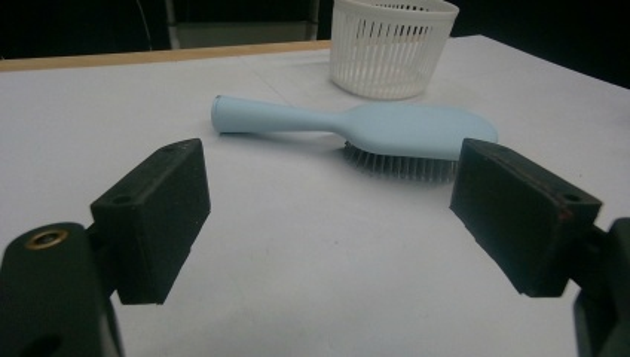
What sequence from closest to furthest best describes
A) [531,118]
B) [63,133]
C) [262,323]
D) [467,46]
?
[262,323] → [63,133] → [531,118] → [467,46]

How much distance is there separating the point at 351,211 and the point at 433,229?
5.6 cm

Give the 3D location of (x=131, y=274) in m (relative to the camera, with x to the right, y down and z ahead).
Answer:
(-0.041, 0.021, 0.071)

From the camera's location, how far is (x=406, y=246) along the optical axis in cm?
20.3

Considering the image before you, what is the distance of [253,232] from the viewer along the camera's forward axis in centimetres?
19.7

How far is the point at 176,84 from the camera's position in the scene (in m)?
0.344

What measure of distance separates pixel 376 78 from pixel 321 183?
0.548 ft

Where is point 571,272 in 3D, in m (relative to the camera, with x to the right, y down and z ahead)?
(0.058, 0.021, 0.072)

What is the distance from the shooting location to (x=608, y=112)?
44.2 centimetres

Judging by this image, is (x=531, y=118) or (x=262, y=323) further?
(x=531, y=118)

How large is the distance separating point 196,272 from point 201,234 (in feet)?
0.088

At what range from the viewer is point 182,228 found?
0.277 ft

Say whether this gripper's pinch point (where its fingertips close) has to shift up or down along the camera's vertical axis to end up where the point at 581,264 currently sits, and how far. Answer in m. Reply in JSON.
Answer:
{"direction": "down", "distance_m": 0.023}

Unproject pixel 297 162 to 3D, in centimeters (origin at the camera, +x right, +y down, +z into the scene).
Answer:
(-1.4, -1.3, 25.9)

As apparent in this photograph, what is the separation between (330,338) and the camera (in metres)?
0.153

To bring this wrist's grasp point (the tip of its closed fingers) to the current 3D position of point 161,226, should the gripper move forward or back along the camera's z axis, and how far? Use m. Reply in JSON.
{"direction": "back", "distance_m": 0.033}

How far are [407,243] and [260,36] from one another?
68.24 inches

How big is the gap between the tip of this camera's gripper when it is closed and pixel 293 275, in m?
0.092

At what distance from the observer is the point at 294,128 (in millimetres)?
261

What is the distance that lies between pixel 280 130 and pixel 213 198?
3.21 inches

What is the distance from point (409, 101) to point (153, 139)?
0.276m

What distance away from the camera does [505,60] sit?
58.6cm

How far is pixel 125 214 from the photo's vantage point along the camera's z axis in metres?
0.066

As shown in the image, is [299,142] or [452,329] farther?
[299,142]

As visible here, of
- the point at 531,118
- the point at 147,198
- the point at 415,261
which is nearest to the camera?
the point at 147,198

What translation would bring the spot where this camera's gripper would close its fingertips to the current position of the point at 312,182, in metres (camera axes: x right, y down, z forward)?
(-0.007, 0.007, 0.135)

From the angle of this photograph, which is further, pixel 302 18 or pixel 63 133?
pixel 302 18
